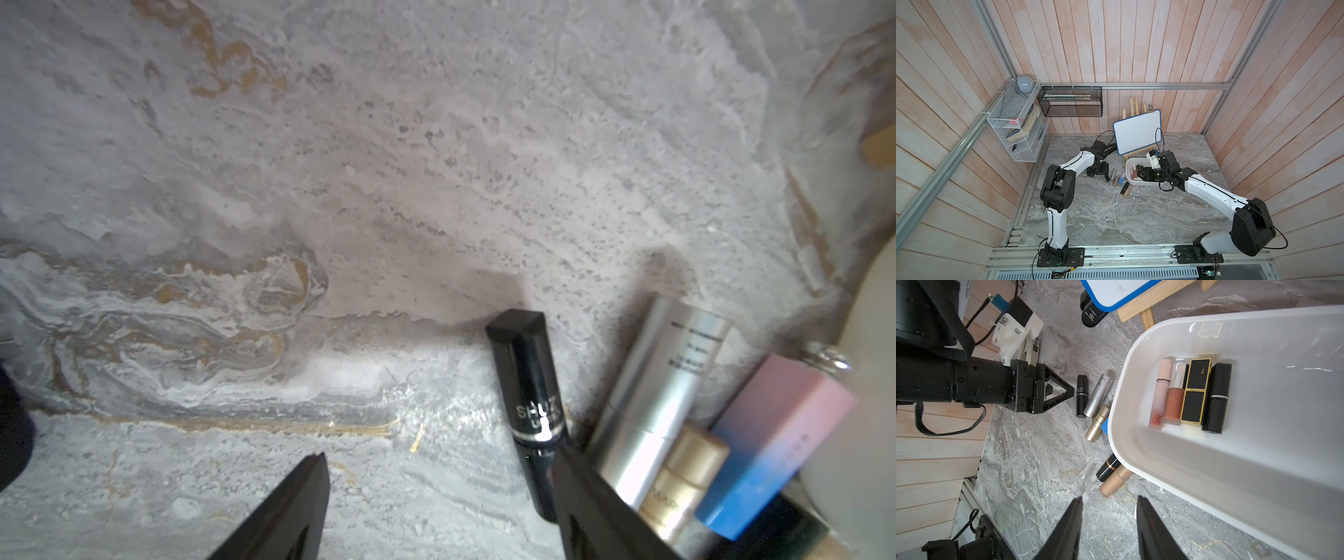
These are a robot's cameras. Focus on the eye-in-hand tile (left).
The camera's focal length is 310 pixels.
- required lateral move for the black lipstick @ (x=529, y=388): right
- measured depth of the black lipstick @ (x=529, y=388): 10 centimeters
